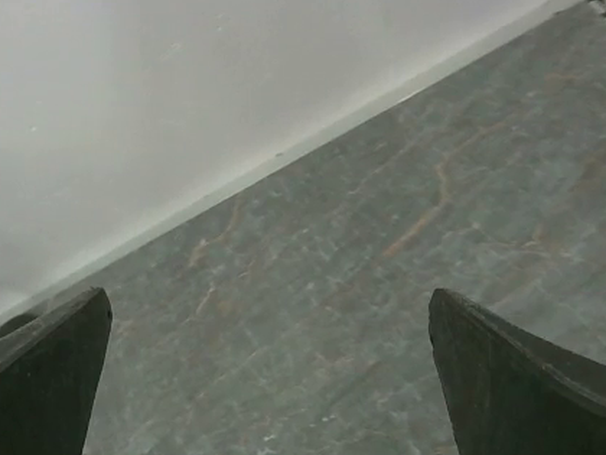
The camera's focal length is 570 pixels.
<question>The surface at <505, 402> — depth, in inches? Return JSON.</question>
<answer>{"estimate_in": 4.1}</answer>
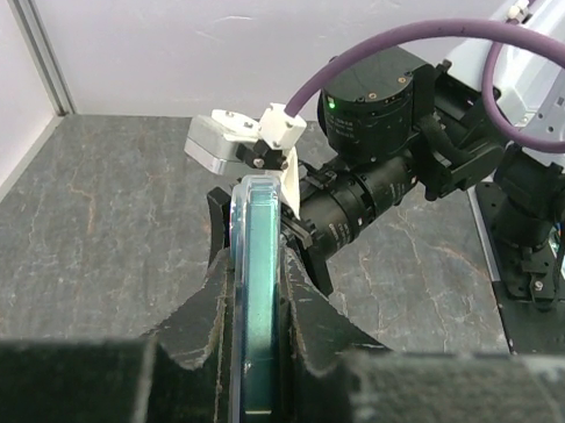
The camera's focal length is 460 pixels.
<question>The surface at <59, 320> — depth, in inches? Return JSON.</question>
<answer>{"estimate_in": 21.1}</answer>
